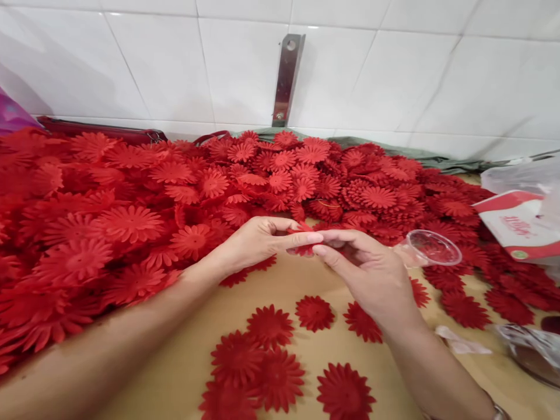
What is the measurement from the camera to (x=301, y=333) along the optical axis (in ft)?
0.749

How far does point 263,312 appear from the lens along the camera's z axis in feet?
0.778

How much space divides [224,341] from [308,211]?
0.284m

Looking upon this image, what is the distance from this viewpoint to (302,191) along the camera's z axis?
335 millimetres

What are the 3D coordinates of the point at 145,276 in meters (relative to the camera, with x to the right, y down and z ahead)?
(-0.147, 0.096, 0.185)

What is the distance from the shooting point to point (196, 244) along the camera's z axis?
22.1 cm

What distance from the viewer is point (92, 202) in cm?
20.2

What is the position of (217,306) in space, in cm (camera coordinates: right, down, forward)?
(-8.3, 16.8, 23.1)

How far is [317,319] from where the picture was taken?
232mm

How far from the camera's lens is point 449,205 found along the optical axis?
376mm

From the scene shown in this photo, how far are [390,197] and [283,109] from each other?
13.23 inches

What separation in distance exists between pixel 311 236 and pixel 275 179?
179 millimetres

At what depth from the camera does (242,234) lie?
0.212 metres

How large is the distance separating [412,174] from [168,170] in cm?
46.4

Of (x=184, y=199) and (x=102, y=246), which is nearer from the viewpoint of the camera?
(x=102, y=246)

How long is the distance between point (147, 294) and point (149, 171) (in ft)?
0.721

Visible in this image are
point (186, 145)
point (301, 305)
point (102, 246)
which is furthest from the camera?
point (186, 145)

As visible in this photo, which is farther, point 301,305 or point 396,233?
point 396,233

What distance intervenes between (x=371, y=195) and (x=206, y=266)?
12.54 inches

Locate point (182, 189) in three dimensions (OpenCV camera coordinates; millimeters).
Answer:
(-149, -41, 266)

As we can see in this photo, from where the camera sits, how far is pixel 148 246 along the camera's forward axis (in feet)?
0.697

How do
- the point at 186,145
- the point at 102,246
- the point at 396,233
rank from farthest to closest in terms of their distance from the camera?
1. the point at 186,145
2. the point at 396,233
3. the point at 102,246

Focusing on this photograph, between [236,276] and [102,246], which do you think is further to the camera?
[236,276]
